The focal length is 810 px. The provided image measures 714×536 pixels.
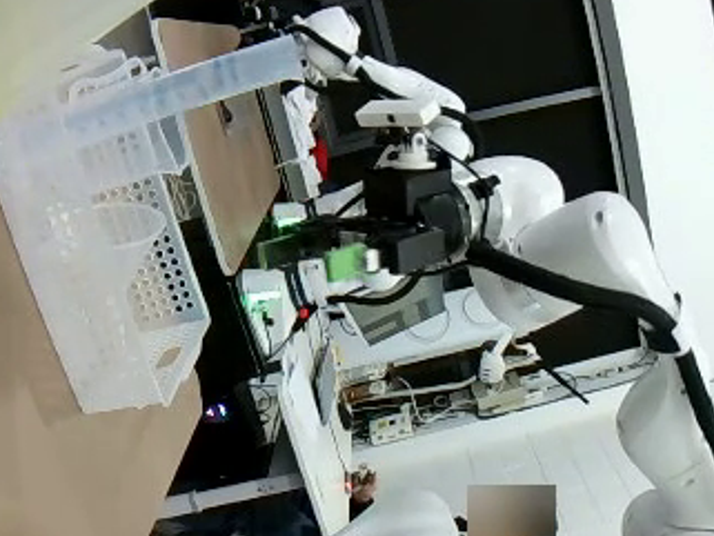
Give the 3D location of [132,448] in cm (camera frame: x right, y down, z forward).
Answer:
(-20.7, 16.0, 70.4)

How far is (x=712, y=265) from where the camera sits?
4.602 metres

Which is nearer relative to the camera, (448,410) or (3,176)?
(3,176)

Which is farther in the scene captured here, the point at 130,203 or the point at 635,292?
the point at 130,203

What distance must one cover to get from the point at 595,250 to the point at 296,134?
314.4cm

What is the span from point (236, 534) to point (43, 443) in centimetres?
212.5

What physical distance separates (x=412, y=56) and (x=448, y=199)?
413.5cm

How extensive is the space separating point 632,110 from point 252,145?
2.736m

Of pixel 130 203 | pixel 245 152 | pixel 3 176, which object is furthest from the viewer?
pixel 245 152

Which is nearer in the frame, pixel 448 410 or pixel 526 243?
pixel 526 243

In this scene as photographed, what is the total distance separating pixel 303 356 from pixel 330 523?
49.4 centimetres

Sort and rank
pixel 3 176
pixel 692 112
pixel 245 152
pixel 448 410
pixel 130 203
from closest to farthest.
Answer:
pixel 3 176, pixel 130 203, pixel 245 152, pixel 692 112, pixel 448 410

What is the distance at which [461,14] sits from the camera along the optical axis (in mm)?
4547

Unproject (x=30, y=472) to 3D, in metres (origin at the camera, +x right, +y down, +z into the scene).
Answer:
(-0.228, 0.135, 0.513)

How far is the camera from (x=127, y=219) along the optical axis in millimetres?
774

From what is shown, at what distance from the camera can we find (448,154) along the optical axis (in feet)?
2.342

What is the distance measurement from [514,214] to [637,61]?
3.986 metres

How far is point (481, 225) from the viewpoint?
0.735 metres

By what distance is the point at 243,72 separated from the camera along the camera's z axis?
0.570 m

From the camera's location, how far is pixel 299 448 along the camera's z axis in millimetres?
1941

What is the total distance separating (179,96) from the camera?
579mm

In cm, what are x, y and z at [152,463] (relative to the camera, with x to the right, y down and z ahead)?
(-20.0, 18.5, 74.5)

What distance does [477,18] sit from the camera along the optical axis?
4.548 metres
